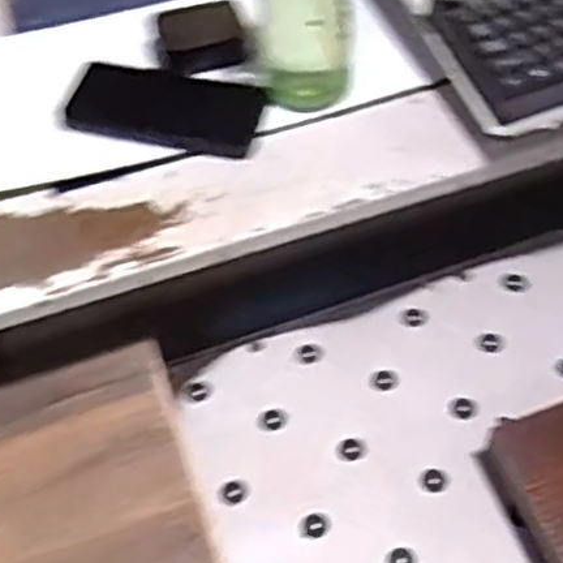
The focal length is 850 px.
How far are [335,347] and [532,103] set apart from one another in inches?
10.14

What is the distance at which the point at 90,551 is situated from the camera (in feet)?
2.129

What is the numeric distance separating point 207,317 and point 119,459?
22.4 cm

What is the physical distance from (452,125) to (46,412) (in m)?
0.415

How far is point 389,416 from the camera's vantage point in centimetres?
69.9

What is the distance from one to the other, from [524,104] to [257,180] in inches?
8.72

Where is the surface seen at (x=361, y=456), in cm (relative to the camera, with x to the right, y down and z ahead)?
(6.5, 14.3, 67.8)

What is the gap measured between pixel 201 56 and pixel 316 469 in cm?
38.6

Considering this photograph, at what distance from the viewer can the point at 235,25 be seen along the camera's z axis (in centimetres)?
79.7

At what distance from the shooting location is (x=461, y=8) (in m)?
0.729

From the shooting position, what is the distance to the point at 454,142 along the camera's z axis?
2.297ft

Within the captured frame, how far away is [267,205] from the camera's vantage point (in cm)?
70.4

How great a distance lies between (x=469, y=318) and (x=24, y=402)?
15.45 inches

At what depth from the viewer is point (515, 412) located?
692mm

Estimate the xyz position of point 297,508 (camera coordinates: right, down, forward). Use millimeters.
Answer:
(13, 179, 657)

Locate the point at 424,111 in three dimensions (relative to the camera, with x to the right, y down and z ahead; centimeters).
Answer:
(12.3, -14.4, 73.7)

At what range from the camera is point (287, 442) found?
692mm

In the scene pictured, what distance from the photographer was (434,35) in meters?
0.742
